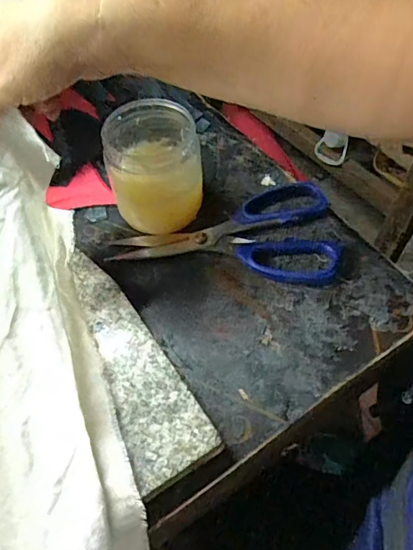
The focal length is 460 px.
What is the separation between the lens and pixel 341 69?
0.250 m

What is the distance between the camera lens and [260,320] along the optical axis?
0.341 m

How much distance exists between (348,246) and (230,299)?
0.107 meters

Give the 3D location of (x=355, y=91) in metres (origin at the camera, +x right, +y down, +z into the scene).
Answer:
(0.083, -0.102, 0.259)

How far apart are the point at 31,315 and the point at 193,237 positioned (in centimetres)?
15.2

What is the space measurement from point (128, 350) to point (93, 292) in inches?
2.25

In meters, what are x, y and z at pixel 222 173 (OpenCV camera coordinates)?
(0.015, -0.095, 0.431)

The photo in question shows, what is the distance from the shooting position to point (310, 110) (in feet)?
0.911

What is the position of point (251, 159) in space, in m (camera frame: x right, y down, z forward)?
(0.043, -0.111, 0.440)

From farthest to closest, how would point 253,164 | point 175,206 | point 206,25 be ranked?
point 253,164, point 175,206, point 206,25

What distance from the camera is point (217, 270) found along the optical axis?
37.0cm

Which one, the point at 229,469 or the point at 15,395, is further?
the point at 229,469

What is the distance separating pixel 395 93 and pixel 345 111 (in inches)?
1.12

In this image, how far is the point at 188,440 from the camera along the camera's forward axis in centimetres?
27.9

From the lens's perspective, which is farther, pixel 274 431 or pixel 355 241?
pixel 355 241

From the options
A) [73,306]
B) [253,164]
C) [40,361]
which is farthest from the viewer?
[253,164]

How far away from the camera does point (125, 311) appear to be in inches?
13.14

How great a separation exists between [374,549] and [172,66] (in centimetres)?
35.2

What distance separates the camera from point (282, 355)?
325mm

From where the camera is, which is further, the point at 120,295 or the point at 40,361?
the point at 120,295

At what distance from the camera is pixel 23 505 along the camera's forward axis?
24.2 cm

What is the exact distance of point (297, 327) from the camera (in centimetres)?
33.7
